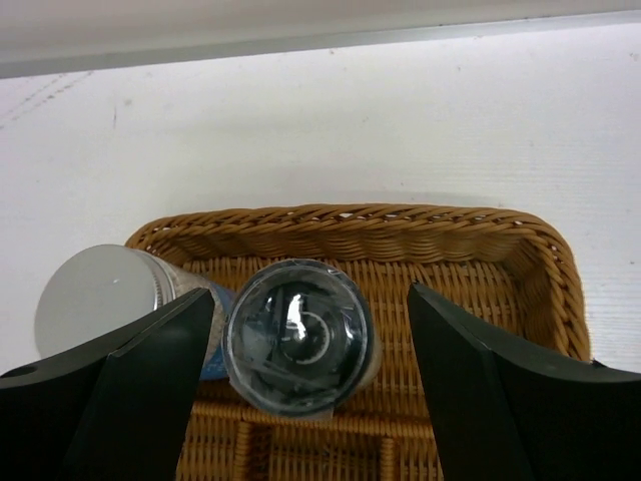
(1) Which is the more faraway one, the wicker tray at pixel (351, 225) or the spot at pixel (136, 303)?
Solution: The wicker tray at pixel (351, 225), by depth.
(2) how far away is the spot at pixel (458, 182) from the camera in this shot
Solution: 30.9cm, roughly.
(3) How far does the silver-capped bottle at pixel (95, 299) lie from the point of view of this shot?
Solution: Approximately 15.9cm.
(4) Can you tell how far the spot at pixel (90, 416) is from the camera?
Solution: Around 7.2cm.
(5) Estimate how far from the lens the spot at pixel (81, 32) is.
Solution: It's about 42.1cm away.
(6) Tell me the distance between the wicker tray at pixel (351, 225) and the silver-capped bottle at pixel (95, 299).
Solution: About 14.9cm, straight-line.
